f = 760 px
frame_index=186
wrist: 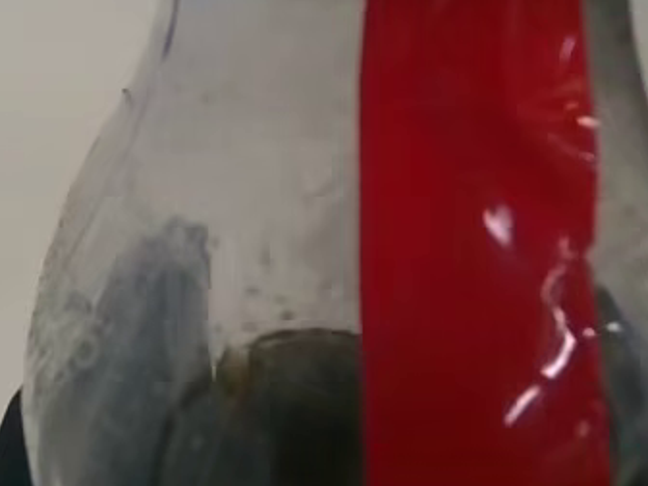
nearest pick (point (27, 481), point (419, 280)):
point (27, 481)
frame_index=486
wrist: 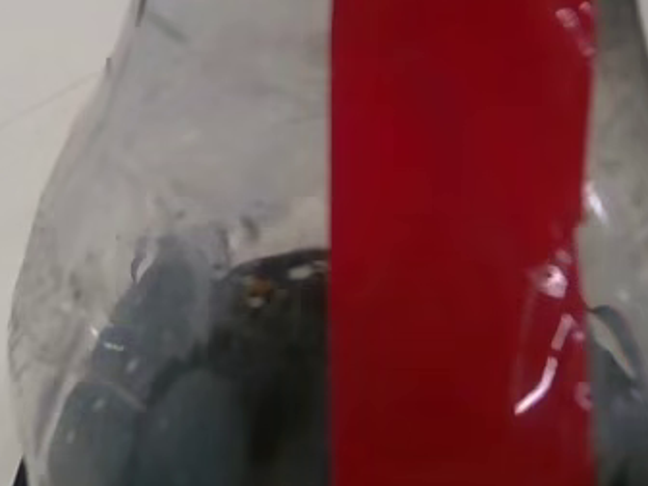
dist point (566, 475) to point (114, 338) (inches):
1.9
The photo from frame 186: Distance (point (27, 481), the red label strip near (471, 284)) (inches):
1.9
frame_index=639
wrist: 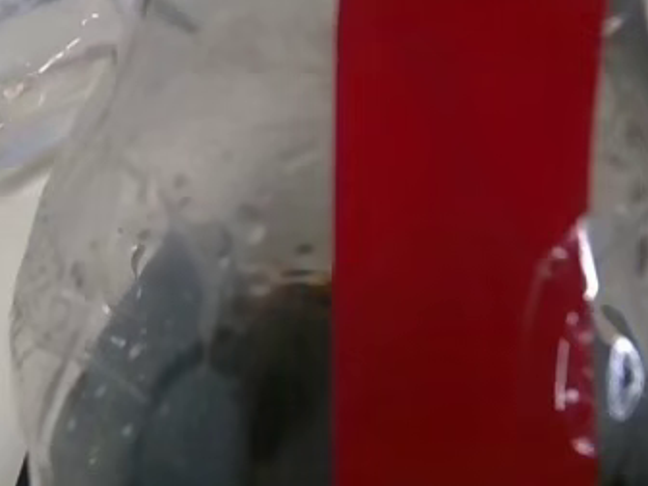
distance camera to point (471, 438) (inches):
2.5
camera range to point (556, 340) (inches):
2.7
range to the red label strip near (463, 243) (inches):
2.7
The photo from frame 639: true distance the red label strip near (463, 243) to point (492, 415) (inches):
0.6
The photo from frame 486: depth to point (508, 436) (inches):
3.0
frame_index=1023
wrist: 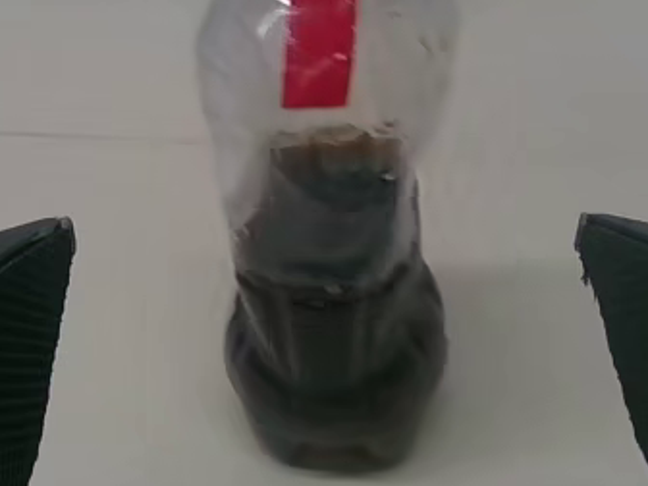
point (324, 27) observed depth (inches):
5.2
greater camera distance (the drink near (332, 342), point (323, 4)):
drink near (332, 342)
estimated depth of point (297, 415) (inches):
7.1
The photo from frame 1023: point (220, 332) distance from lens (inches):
8.7
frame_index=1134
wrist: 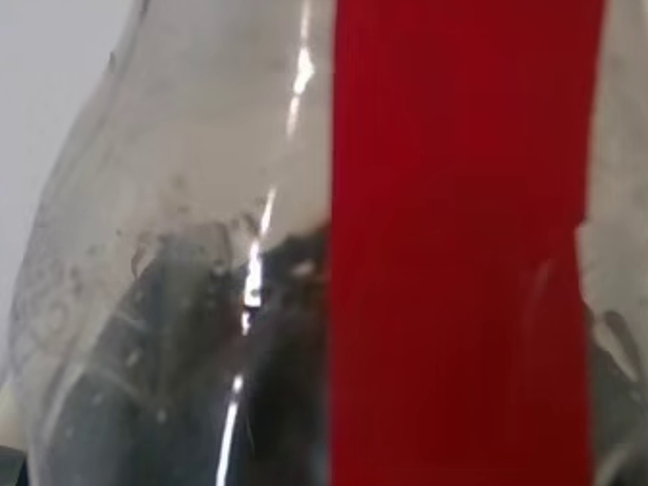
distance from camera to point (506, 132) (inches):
4.9
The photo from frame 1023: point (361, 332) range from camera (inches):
6.7
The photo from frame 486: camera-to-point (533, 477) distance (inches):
2.8
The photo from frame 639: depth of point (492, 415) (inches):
2.5
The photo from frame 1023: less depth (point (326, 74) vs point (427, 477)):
point (326, 74)
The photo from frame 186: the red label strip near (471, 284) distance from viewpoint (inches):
3.3
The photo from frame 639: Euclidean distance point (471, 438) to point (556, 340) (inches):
0.5
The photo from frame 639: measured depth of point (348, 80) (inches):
2.9
